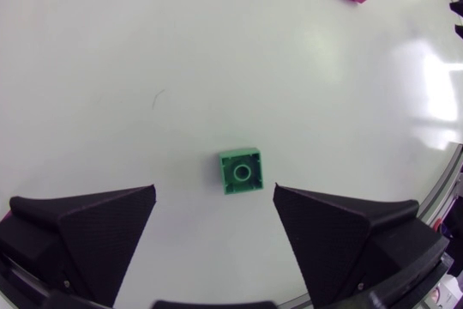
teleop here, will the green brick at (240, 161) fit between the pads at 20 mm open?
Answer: No.
